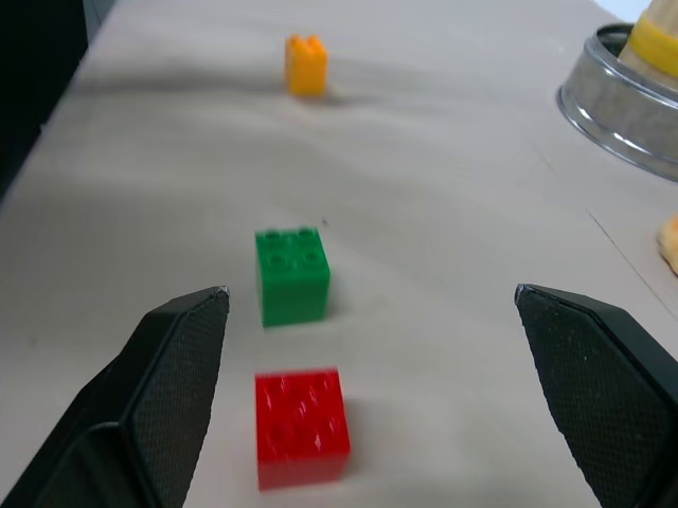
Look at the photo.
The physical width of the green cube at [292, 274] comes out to 3 centimetres.
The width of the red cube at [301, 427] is 3 centimetres.
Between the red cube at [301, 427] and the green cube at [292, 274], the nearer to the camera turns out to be the red cube.
